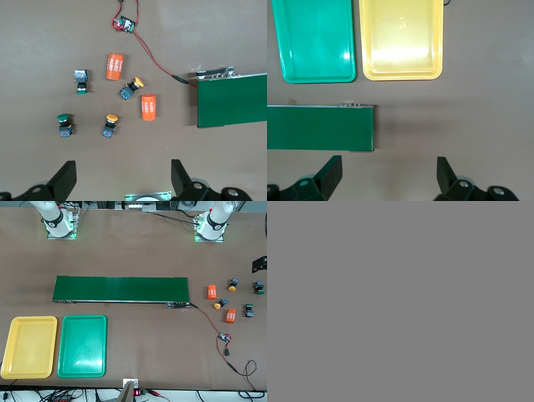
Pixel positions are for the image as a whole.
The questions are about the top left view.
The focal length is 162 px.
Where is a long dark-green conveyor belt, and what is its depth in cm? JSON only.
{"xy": [231, 100], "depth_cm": 48.3}
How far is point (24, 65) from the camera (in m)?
0.537
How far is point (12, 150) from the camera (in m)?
0.628
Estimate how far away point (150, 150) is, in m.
0.617
